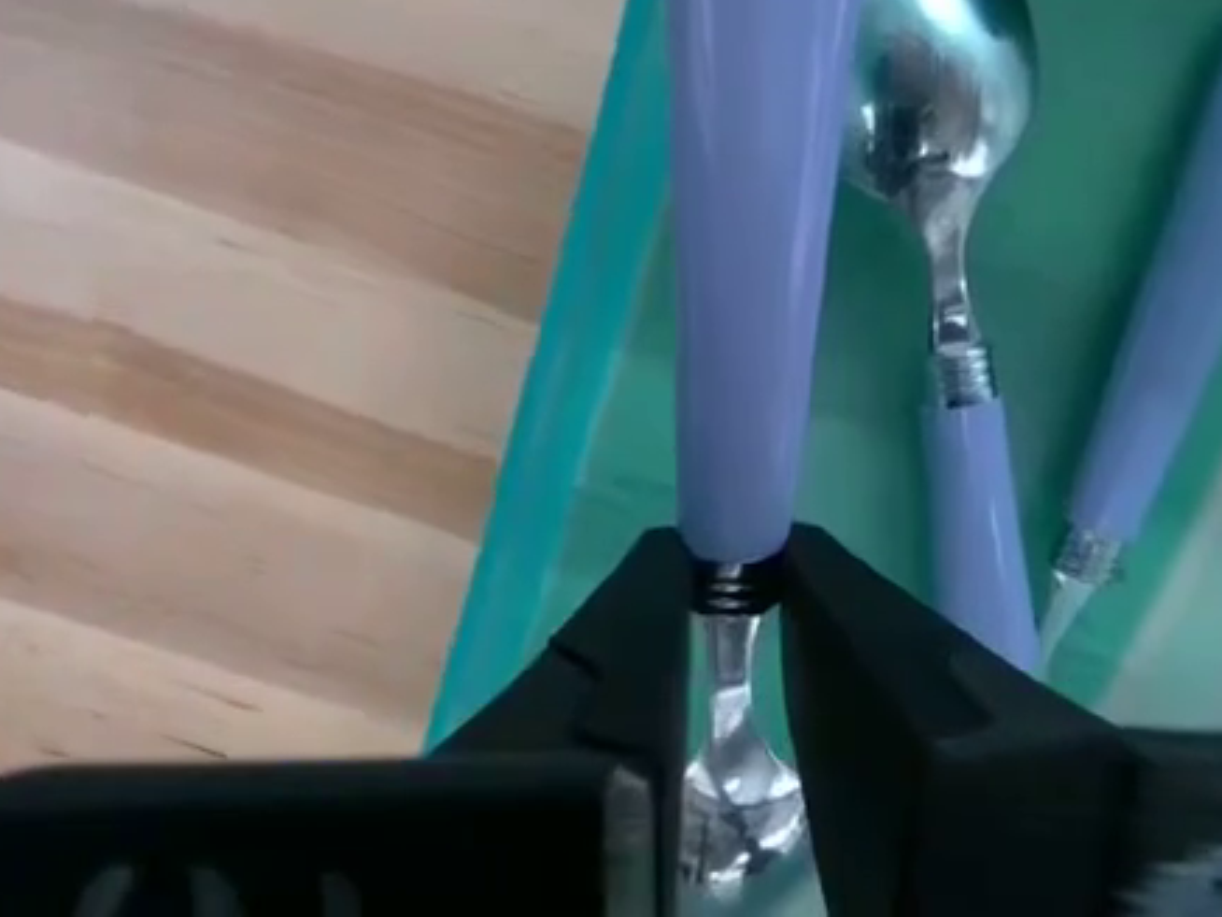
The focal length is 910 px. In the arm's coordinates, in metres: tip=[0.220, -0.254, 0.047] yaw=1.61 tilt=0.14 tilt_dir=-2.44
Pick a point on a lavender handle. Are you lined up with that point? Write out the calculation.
Lavender handle: pixel (976, 537)
Going straight down, the gripper lands at: (735, 569)
Offset right in the picture ≈ 0.042 m
Offset up in the picture ≈ -0.015 m (measured parallel to the ground, though from here the point appears above the landing spot)
Picture right, in the arm's axes = (cos(yaw), sin(yaw)) = (cos(1.61), sin(1.61)) = (-0.039, 0.999)
Picture up, in the arm's axes = (-sin(yaw), cos(yaw)) = (-0.999, -0.039)
Move = offset right × picture right + offset up × picture up = 0.042 × (-0.039, 0.999) + (-0.015) × (-0.999, -0.039) = (0.013, 0.043) m
Goal = tip + move = (0.220, -0.254) + (0.013, 0.043) = (0.233, -0.211) m
Distance to move = √(0.013² + 0.043²) = 0.045 m
Lined up (within 0.02 m)? 0.045 ≥ 0.02, so no
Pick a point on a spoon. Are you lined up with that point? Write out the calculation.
Spoon: pixel (945, 49)
Going straight down, the gripper lands at: (735, 569)
Offset right in the picture ≈ 0.031 m
Offset up in the picture ≈ 0.065 m
Picture right, in the arm's axes = (cos(yaw), sin(yaw)) = (cos(1.61), sin(1.61)) = (-0.039, 0.999)
Picture up, in the arm's axes = (-sin(yaw), cos(yaw)) = (-0.999, -0.039)
Move = offset right × picture right + offset up × picture up = 0.031 × (-0.039, 0.999) + 0.065 × (-0.999, -0.039) = (-0.066, 0.028) m
Goal = tip + move = (0.220, -0.254) + (-0.066, 0.028) = (0.154, -0.226) m
Distance to move = √((-0.066)² + 0.028²) = 0.072 m
Lined up (within 0.02 m)? 0.072 ≥ 0.02, so no
